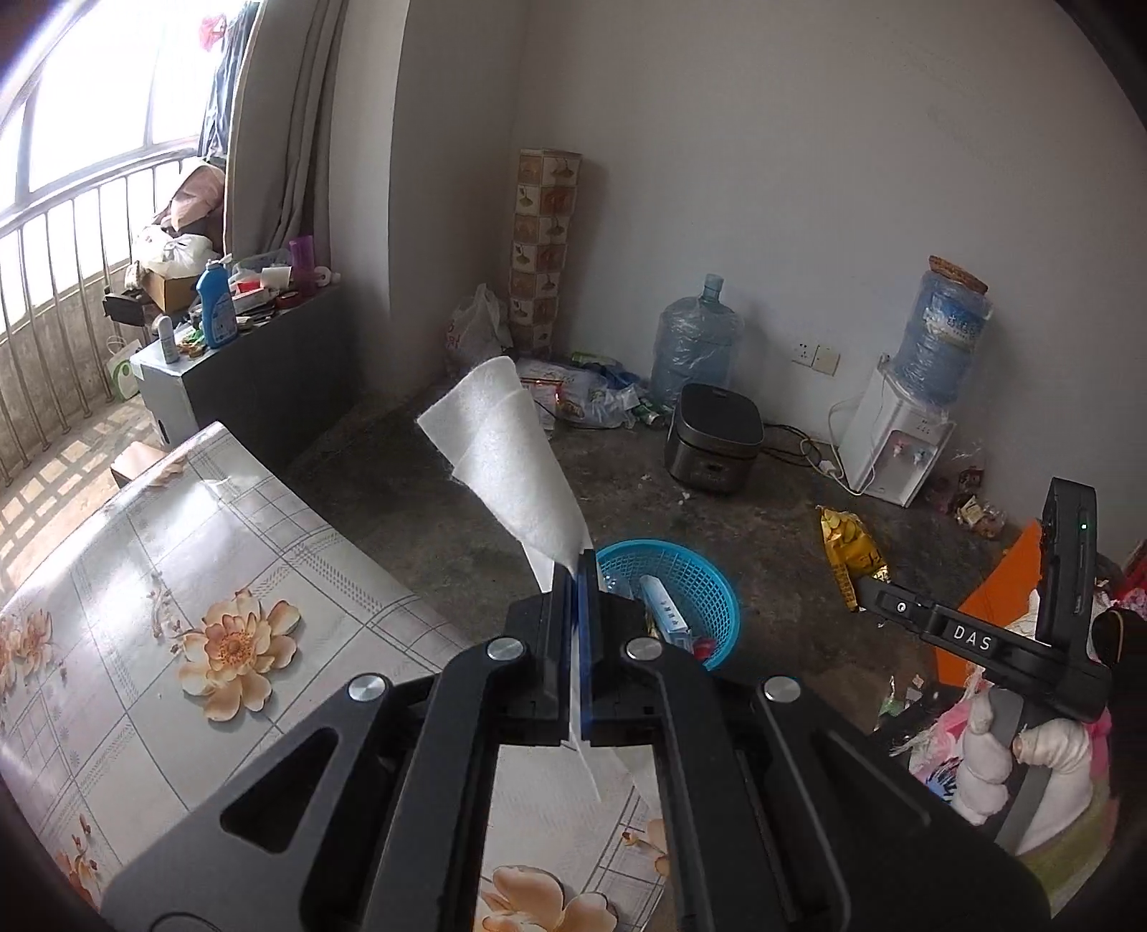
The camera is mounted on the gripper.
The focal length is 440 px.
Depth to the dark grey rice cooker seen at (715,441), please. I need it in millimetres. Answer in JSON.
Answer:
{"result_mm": 1034}
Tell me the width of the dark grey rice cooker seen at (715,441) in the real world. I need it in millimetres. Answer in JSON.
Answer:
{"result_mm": 232}
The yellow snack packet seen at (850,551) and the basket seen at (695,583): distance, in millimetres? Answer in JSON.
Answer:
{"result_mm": 499}
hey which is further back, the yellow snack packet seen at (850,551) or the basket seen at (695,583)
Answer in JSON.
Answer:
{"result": "basket"}
